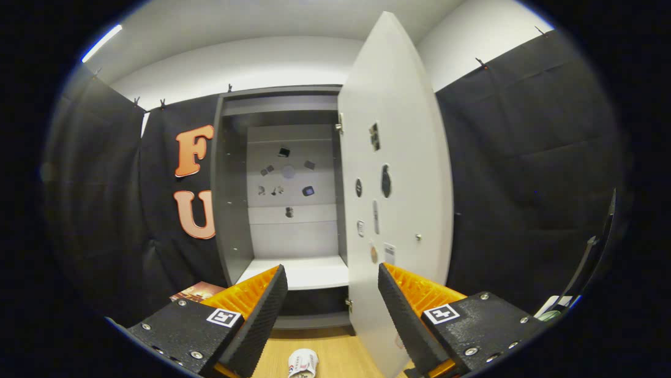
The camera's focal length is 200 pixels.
Query: checking depth order, the grey shoe cabinet seen at [230, 201] or the surface at [291, 76] nearer the camera? Answer in a sentence.
Result: It's the grey shoe cabinet seen at [230, 201].
Query: Say whether the white shelf seen at [303, 271] is located less than 800 mm from the camera that shot this.
Result: Yes
Query: How far into the scene is the surface at [442, 201], counting from the camera? A rough figure will do. Answer in a sentence.
Result: It's about 153 mm away.
Query: is the surface at [383, 122] further away than 560 mm from cam
Result: No
Query: How much is the distance from the grey shoe cabinet seen at [230, 201] to the white shelf seen at [303, 271]? A rough figure will do. Tell me briefly.
Result: Around 336 mm, point to point.
Query: How far off is the surface at [314, 320] from whoever took this picture? A rough figure will do. Answer in a sentence.
Result: I'd estimate 508 mm.
